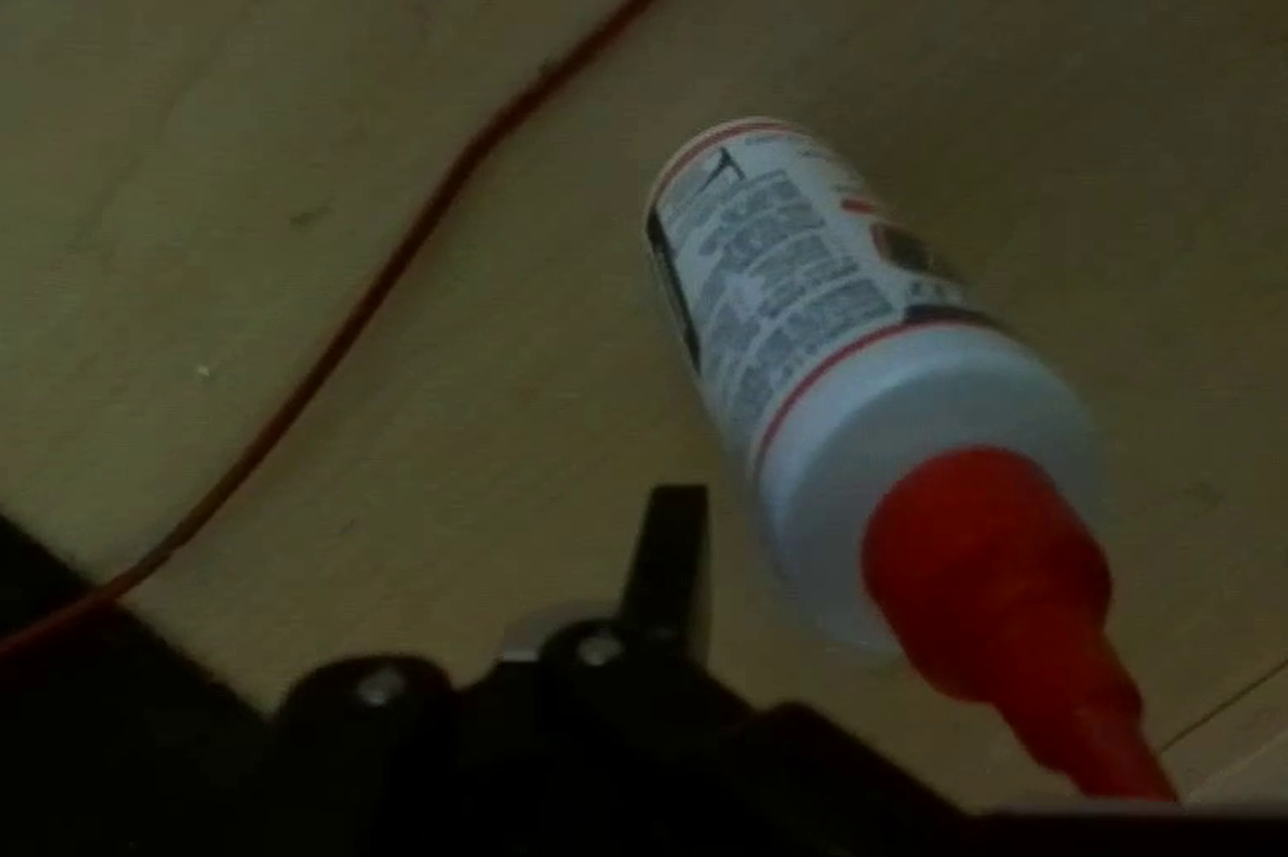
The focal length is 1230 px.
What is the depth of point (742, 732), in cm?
9.5
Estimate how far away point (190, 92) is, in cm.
18.9
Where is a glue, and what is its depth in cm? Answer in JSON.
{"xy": [903, 431], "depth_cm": 14.0}
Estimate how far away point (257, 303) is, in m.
0.206
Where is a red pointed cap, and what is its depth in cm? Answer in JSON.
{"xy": [985, 568], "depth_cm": 13.0}
